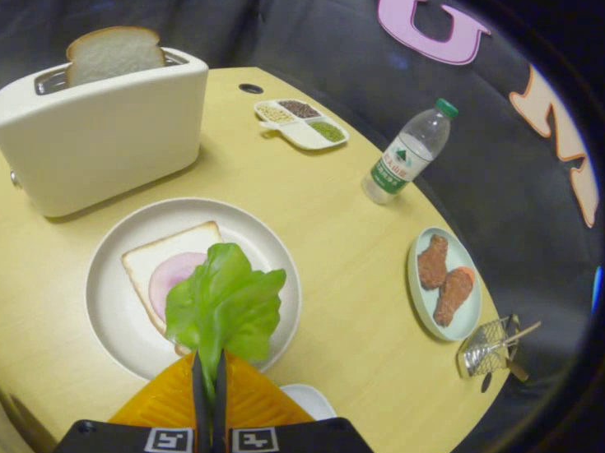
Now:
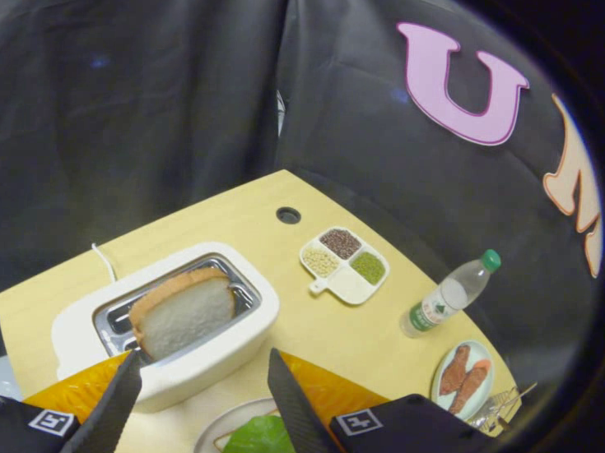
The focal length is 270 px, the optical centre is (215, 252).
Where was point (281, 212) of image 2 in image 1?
[244, 86]
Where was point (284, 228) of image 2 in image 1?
[244, 94]
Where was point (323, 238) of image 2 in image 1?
[282, 102]
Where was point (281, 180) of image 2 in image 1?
[251, 70]
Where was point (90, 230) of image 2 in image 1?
hidden
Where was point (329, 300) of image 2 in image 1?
[280, 142]
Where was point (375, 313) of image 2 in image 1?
[332, 168]
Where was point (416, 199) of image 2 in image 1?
[384, 96]
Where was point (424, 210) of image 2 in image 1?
[391, 107]
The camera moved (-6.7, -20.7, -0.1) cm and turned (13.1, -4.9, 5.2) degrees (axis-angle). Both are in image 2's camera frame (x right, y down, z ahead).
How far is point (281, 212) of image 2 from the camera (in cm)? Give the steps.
Same point in image 1: (244, 86)
Lens distortion: too large to triangulate
Estimated depth: about 57.7 cm
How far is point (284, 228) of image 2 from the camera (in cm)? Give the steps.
Same point in image 1: (244, 94)
Lens distortion: too large to triangulate
Estimated depth: about 53.9 cm
